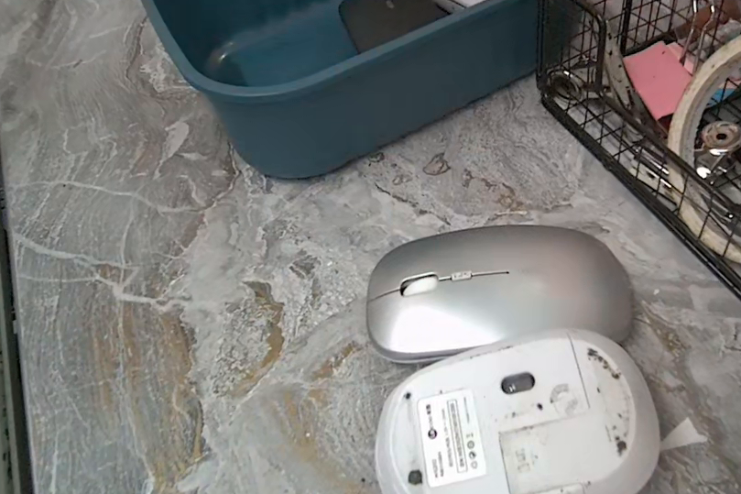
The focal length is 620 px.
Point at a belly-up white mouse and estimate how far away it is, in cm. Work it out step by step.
Pixel: (521, 432)
Edges: (377, 469), (652, 403)
Span in the image = sqrt((652 - 377)^2 + (469 - 403)^2) = 283 px
Actual span ≈ 9.6 cm
Depth = focal length * actual span / span in the image = 620 * 9.6 / 283 = 21.0 cm
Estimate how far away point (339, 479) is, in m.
0.232
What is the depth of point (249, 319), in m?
0.279
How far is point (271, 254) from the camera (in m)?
0.302
